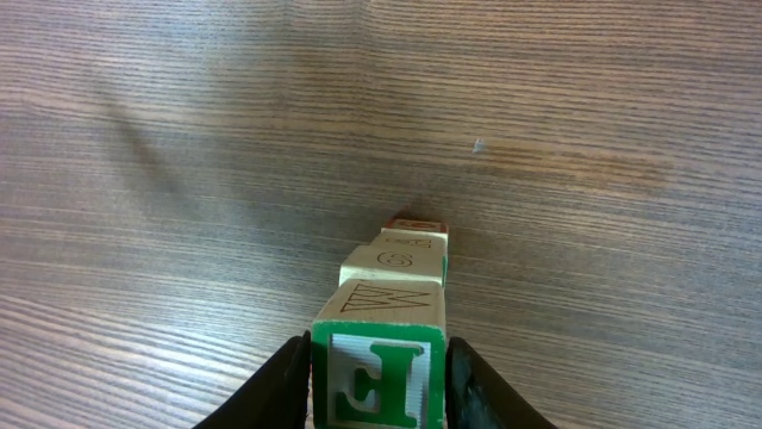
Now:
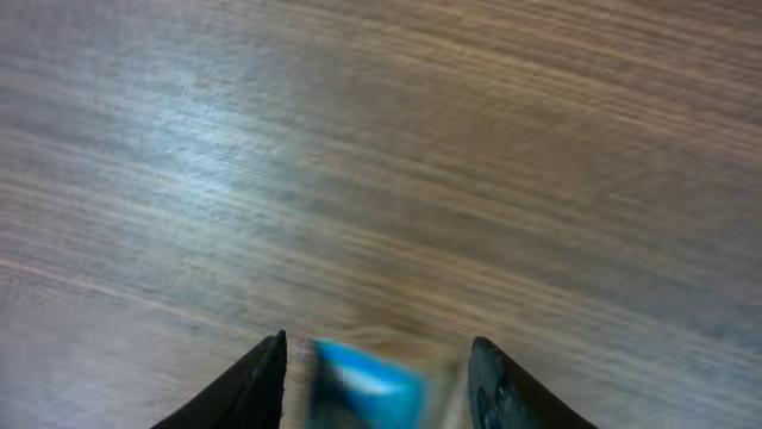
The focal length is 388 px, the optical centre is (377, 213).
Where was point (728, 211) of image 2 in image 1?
out of view
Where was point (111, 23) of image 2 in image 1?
out of view
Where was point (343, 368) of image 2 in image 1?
out of view
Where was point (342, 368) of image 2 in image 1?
out of view
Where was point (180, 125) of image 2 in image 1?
out of view
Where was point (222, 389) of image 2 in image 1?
on the gripper
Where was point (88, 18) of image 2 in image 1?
out of view
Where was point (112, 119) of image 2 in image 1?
out of view
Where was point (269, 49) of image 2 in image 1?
out of view
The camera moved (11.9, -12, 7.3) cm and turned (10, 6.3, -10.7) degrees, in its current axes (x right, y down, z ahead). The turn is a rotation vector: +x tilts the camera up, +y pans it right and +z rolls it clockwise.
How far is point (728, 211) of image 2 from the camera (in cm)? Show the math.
Same point in image 1: out of view, so can't triangulate
Depth by eye ≈ 11.9 cm
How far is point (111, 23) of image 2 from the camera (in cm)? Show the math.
Same point in image 1: out of view, so can't triangulate
Depth by eye ≈ 13.7 cm
